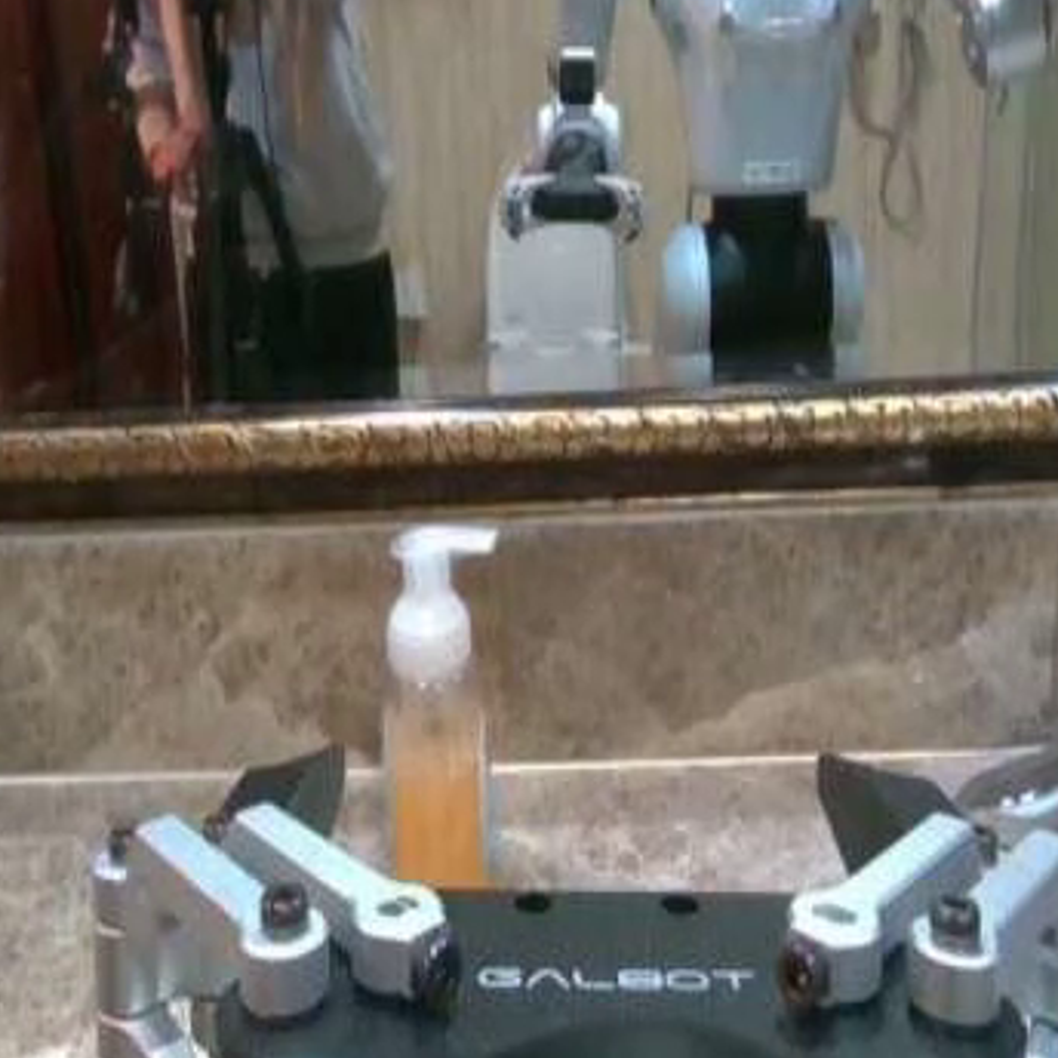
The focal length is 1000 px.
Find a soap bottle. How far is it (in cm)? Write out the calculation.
Location: (435, 711)
Edge pixels: (386, 706), (484, 707)
Span in pixels = sqrt((484 - 386)^2 + (707 - 706)^2) = 98 px
Real span: about 4.0 cm
Distance from the camera = focal length * real span / span in pixels = 1000 * 4.0 / 98 = 40.8 cm
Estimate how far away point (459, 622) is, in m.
0.41
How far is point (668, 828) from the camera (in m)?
0.46
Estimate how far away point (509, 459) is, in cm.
47.3
